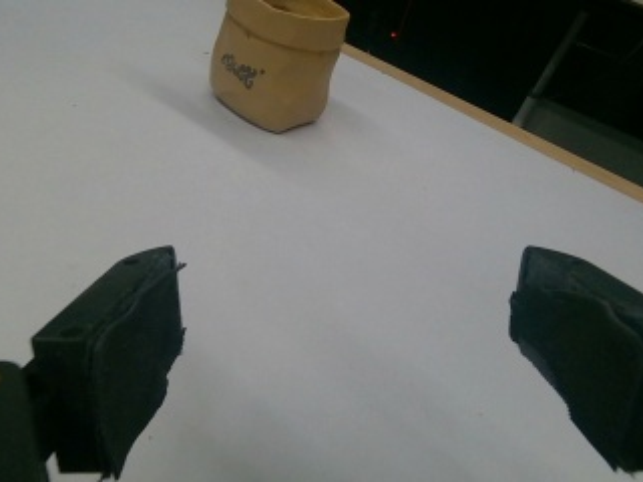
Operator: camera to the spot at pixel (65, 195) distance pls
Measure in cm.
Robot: Relative to the camera, the spot at pixel (65, 195) sits at a depth of 20.2 cm.
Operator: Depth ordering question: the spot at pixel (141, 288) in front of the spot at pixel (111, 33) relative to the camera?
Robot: yes
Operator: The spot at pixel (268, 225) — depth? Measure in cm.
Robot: The distance from the camera to the spot at pixel (268, 225) comes out to 22.3 cm.
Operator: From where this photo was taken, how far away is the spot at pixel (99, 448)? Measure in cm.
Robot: From the viewpoint of this photo, the spot at pixel (99, 448) is 6.4 cm away.
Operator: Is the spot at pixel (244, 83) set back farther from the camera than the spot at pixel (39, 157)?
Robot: yes
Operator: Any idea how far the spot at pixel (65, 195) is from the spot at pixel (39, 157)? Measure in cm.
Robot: The real-world distance between the spot at pixel (65, 195) and the spot at pixel (39, 157) is approximately 3.5 cm.
